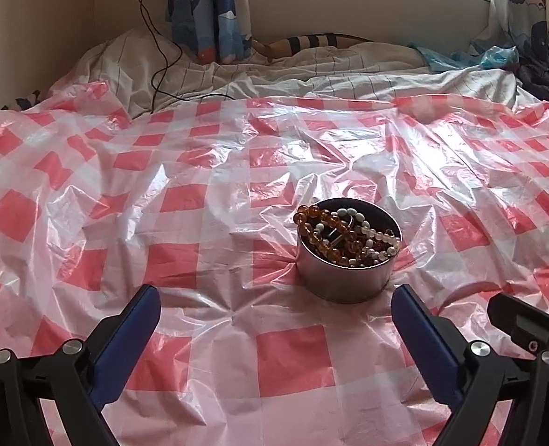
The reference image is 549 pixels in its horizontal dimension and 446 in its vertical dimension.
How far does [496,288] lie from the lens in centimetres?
23.2

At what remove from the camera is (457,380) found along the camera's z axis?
6.1 cm

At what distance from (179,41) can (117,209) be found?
715mm

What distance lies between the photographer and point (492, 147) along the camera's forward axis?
0.454m

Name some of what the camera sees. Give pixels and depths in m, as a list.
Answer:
- metal tin [345, 276]: 0.230 m

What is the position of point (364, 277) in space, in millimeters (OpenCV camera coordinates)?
(74, 46, 229)

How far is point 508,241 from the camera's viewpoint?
26.5cm

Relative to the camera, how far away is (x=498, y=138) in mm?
489

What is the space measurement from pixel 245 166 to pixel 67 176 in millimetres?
264

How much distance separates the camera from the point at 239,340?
22.5 centimetres

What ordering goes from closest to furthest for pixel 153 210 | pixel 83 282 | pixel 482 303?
pixel 482 303, pixel 83 282, pixel 153 210

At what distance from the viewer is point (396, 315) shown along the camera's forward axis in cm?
11.0

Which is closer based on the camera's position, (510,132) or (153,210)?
(153,210)

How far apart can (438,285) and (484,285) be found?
61 millimetres

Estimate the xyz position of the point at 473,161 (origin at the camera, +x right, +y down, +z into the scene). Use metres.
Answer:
(0.346, -0.101, 0.404)

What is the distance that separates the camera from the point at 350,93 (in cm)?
65.1

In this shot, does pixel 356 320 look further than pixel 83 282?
No

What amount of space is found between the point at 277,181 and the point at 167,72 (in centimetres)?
55.9
